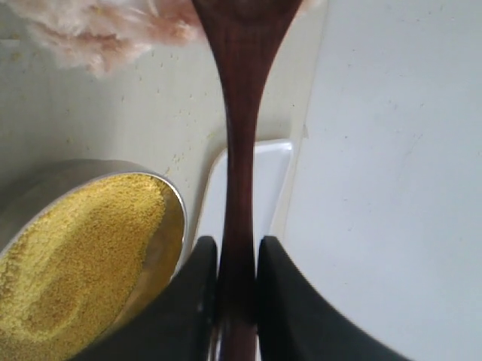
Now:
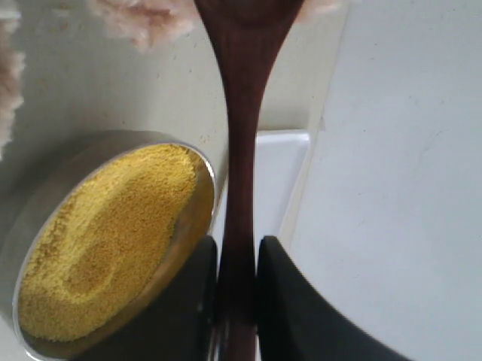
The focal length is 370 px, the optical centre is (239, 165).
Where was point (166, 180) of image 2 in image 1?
[133, 206]
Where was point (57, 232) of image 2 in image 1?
[9, 273]
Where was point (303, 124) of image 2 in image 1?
[286, 133]
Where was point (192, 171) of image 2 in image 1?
[160, 195]
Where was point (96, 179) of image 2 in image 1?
[49, 216]
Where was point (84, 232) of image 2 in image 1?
[44, 267]
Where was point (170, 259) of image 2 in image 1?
[143, 285]
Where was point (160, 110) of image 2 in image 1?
[128, 133]
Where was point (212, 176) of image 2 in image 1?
[181, 200]
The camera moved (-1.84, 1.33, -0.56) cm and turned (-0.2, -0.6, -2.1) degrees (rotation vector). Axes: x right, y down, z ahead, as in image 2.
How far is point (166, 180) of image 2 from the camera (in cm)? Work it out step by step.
Match in image 1: (133, 206)
Lens distortion: small
Corrected for the turn = (133, 206) rotated by (0.2, 0.6, 2.1) degrees = (136, 201)
Disparity in x = 136 - 166 = -30 px
Pixels from centre = 136 - 239 = -103 px
Depth = (focal length × move right - pixels from centre × move ahead) / disparity = (370 × (-1.84) - (-103) × (-0.56)) / (-30) = (-680.8 - 57.68) / (-30) = -738.48 / (-30) = 24.6 cm
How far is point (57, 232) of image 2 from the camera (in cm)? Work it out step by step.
Match in image 1: (9, 273)
Lens distortion: small
Corrected for the turn = (9, 273) rotated by (0.2, 0.6, 2.1) degrees = (11, 263)
Disparity in x = 11 - 57 = -46 px
Pixels from centre = 11 - 239 = -228 px
Depth = (focal length × move right - pixels from centre × move ahead) / disparity = (370 × (-1.84) - (-228) × (-0.56)) / (-46) = (-680.8 - 127.68) / (-46) = -808.48 / (-46) = 17.6 cm
